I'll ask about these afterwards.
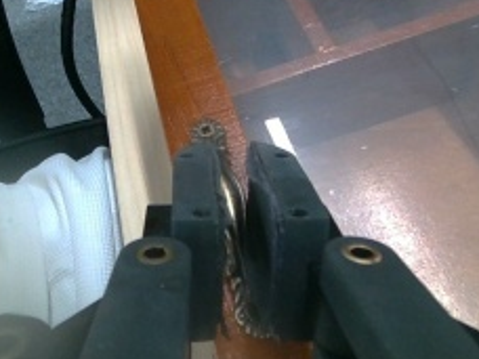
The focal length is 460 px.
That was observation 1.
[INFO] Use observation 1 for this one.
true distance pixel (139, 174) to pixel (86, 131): 222 mm
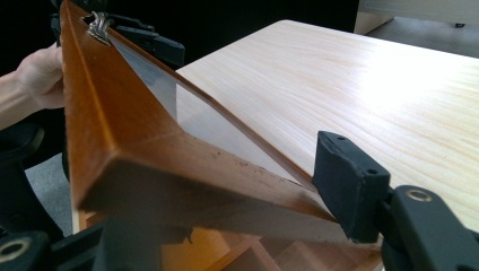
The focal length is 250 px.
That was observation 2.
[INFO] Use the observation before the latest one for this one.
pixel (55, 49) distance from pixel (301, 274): 1467 mm
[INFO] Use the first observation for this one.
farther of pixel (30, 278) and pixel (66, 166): Pixel (66, 166)
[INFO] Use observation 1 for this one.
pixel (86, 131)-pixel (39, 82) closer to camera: Pixel (86, 131)
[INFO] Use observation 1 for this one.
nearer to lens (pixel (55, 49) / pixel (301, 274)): Pixel (301, 274)
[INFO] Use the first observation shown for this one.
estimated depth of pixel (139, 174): 224 mm
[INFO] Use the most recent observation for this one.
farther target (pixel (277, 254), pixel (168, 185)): Pixel (277, 254)
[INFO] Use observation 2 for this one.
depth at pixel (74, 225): 315 mm
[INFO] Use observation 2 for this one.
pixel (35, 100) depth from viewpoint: 335 mm
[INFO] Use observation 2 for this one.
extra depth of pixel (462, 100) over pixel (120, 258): 266 mm
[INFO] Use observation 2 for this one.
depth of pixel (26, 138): 390 mm
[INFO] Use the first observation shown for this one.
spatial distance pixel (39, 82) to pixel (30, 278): 1172 mm
